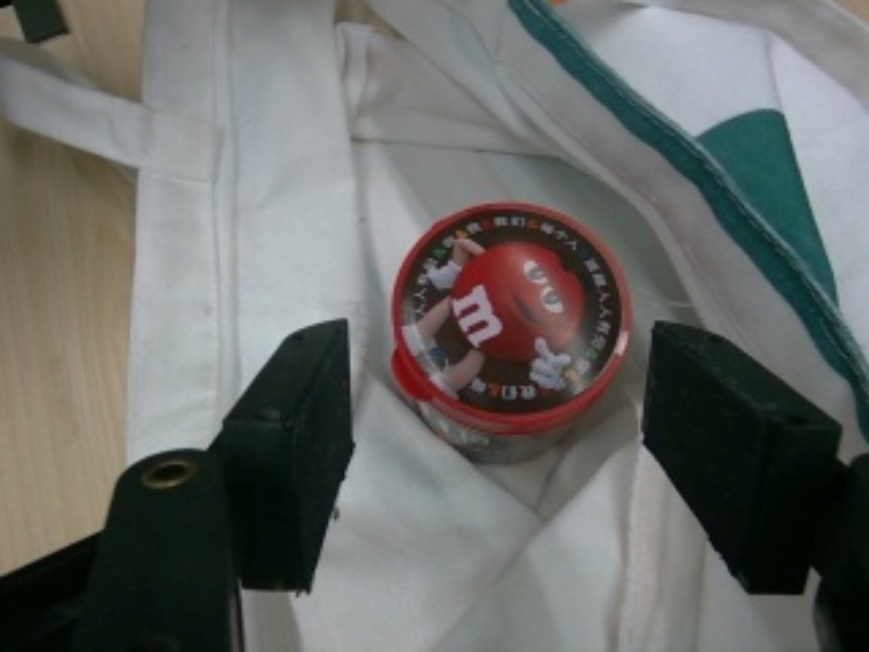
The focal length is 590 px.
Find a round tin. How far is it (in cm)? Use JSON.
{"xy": [509, 292], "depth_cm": 15.7}
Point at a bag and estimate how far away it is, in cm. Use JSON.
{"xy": [335, 120], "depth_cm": 24.4}
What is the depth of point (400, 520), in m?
0.18
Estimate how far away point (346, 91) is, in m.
0.25
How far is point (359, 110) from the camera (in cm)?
25.8
